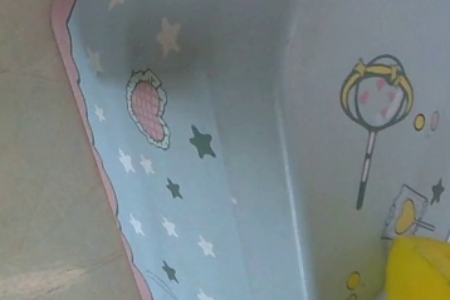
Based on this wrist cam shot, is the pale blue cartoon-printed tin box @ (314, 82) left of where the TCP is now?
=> no
